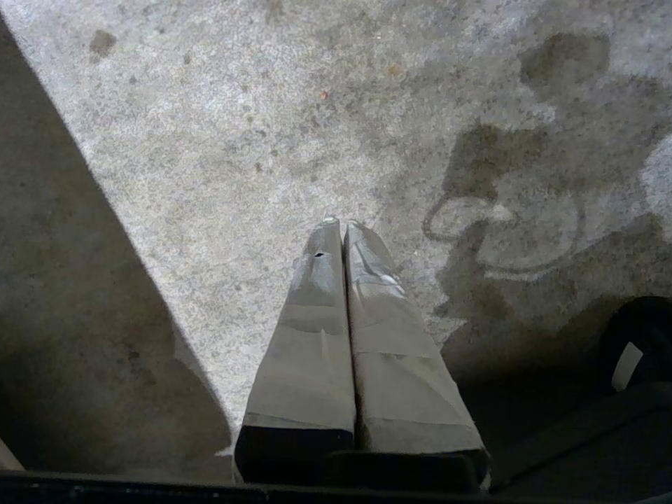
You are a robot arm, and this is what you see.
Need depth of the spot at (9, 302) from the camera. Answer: Along the camera's viewing axis, the spot at (9, 302) is 47.9 centimetres out.
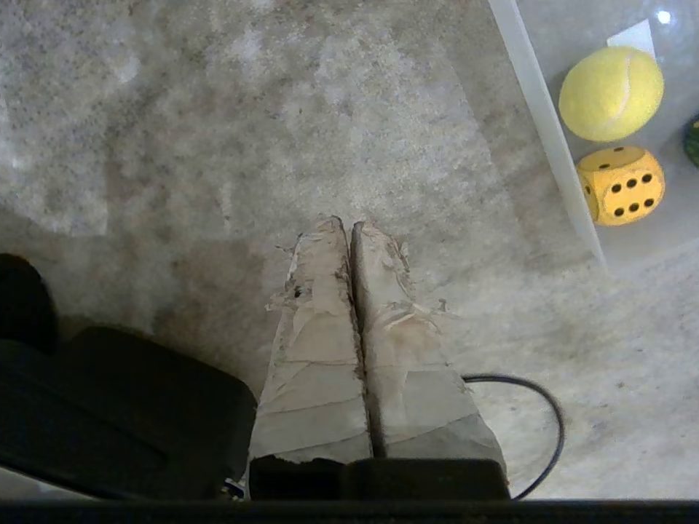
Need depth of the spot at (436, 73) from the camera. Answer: Along the camera's viewing axis, the spot at (436, 73) is 38.4 centimetres out.
